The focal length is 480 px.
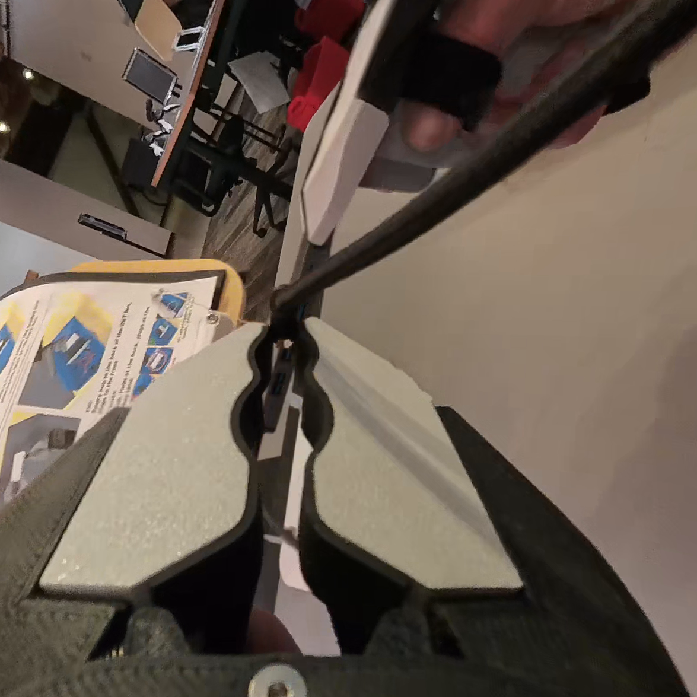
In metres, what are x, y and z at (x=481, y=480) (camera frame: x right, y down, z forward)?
(0.021, 0.022, 0.081)

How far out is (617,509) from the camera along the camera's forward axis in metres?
0.272

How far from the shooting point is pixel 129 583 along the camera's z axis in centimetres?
5.8

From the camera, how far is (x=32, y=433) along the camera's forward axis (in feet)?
1.332

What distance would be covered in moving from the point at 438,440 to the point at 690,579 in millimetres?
220

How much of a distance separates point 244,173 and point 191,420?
2.867 meters

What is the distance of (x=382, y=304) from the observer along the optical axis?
1.729 ft

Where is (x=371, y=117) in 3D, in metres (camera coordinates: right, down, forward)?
(0.006, -0.082, 0.178)

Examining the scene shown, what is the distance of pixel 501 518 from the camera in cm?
7.5

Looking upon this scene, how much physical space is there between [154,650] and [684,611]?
26.4 cm

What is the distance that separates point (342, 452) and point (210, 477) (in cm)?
2.3

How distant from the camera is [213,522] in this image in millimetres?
68

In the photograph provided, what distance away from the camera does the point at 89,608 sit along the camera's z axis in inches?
2.18

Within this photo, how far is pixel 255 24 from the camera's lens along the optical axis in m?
3.105

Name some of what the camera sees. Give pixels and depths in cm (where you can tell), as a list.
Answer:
- black cable (514, 152)
- hub (285, 299): 11.3 cm
